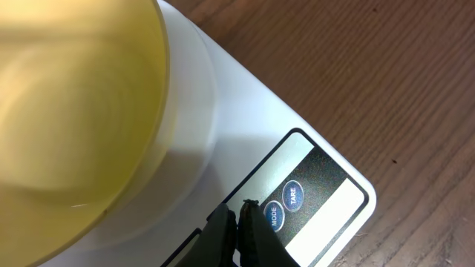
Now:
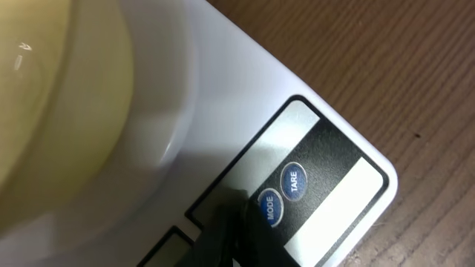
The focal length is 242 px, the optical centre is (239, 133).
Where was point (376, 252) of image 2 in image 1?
[360, 258]
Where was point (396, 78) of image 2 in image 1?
[378, 114]
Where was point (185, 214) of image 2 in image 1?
[207, 219]
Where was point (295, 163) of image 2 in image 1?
[294, 181]
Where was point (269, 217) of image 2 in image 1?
[273, 224]
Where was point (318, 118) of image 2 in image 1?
[313, 146]
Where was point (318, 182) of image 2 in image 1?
[312, 197]
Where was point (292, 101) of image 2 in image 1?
[292, 133]
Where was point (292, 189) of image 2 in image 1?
[292, 202]
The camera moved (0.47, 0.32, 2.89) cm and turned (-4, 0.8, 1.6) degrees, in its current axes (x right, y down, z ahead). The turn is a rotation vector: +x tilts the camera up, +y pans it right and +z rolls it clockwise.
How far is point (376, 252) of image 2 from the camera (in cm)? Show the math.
Same point in image 1: (360, 258)
Lens distortion: small
Without the rotation = (360, 258) rotated by (4, -0.8, -1.6) degrees = (355, 233)
Shift in x = 355 − 376 = -21 px
Pixels from centre = 355 − 239 = 116 px
Depth = (focal length × move right − pixels from centre × move ahead) ÷ shift = (242 × 0.47 − 116 × 2.89) ÷ (-21) = (113.74 − 335.24) ÷ (-21) = -221.5 ÷ (-21) = 10.5 cm
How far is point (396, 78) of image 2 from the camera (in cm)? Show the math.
Same point in image 1: (378, 114)
Lens distortion: small
Without the rotation = (378, 114) rotated by (4, -0.8, -1.6) degrees = (374, 93)
Shift in x = 374 − 396 = -22 px
Pixels from centre = 374 − 239 = 135 px
Depth = (focal length × move right − pixels from centre × move ahead) ÷ shift = (242 × 0.47 − 135 × 2.89) ÷ (-22) = (113.74 − 390.15) ÷ (-22) = -276.41 ÷ (-22) = 12.6 cm
